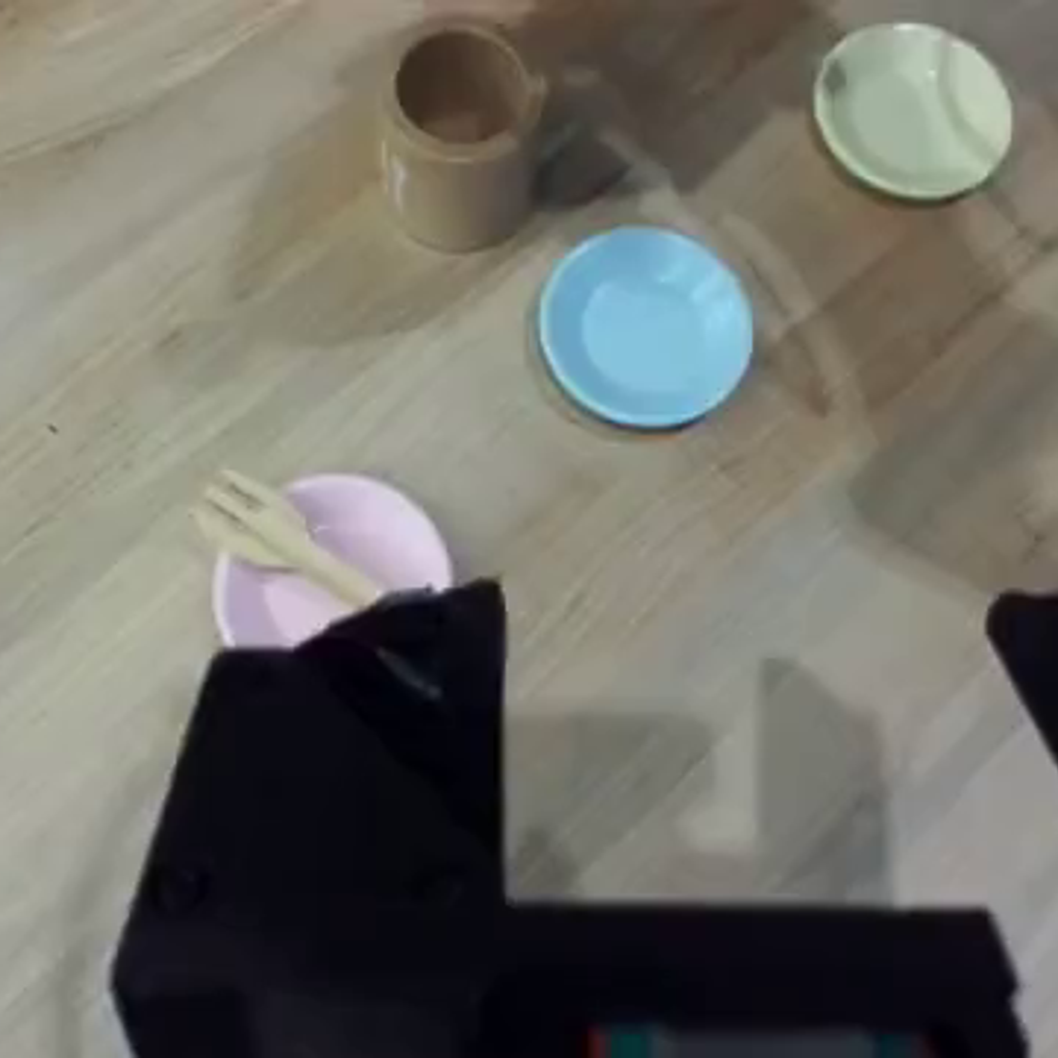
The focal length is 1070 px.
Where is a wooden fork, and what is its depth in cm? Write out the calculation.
Location: (277, 530)
Edge pixels: (197, 498), (356, 568)
Span in pixels = sqrt((356 - 197)^2 + (568 - 498)^2) = 174 px
Physical span ≈ 6.0 cm
Distance = focal length * physical span / span in pixels = 1070 * 6.0 / 174 = 36.9 cm
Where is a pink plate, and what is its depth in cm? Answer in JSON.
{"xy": [395, 536], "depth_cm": 36.7}
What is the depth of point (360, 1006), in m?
0.121
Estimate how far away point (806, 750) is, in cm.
36.7
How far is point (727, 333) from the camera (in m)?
0.396
